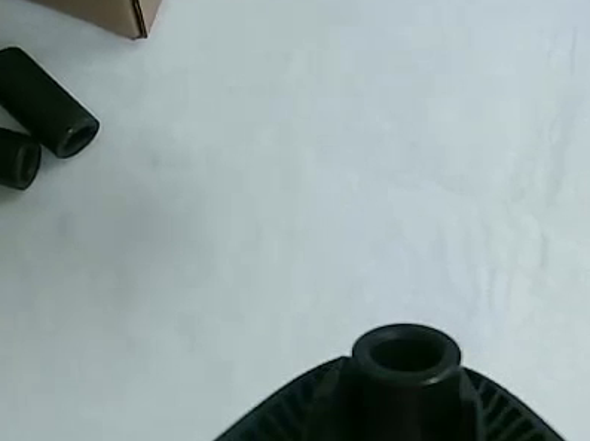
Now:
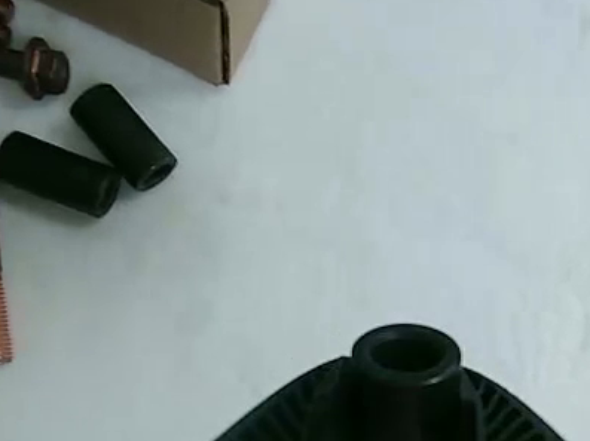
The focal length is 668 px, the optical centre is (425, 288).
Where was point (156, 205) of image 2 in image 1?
[83, 173]
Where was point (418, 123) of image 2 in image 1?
[352, 61]
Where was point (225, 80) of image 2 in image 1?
[142, 34]
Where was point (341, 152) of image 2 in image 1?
[273, 98]
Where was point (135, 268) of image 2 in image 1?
[69, 239]
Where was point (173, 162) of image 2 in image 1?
[94, 124]
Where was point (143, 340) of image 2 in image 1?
[86, 313]
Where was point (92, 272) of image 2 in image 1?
[24, 247]
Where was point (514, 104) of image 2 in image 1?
[453, 31]
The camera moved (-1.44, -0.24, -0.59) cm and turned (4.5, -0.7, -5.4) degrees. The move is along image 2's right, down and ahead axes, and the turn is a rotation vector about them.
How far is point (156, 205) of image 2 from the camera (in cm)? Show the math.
Match in image 1: (83, 173)
Lens distortion: small
With the camera's turn undone = (83, 173) rotated by (-4.5, 0.7, 5.4) degrees = (107, 196)
Shift in x = 107 - 156 = -49 px
Pixels from centre = 107 - 425 = -318 px
Depth = (focal length * move right - pixels from centre * move ahead) / shift = (668 * (-1.44) - (-318) * (-0.59)) / (-49) = (-961.92 - 187.62) / (-49) = -1149.54 / (-49) = 23.5 cm
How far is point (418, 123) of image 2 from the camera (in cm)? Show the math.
Match in image 1: (352, 61)
Lens distortion: small
With the camera's turn undone = (352, 61) rotated by (-4.5, 0.7, 5.4) degrees = (381, 113)
Shift in x = 381 - 418 = -37 px
Pixels from centre = 381 - 425 = -44 px
Depth = (focal length * move right - pixels from centre * move ahead) / shift = (668 * (-1.44) - (-44) * (-0.59)) / (-37) = (-961.92 - 25.96) / (-37) = -987.88 / (-37) = 26.7 cm
